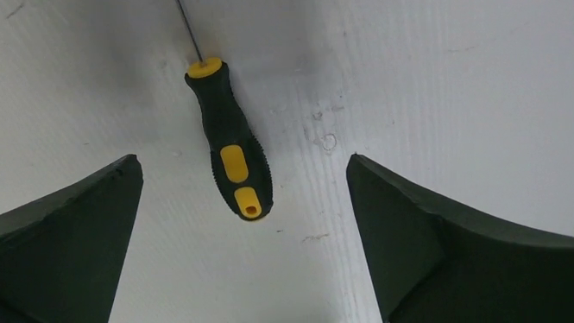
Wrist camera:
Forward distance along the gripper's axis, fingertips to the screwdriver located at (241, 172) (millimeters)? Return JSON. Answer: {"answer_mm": 5}
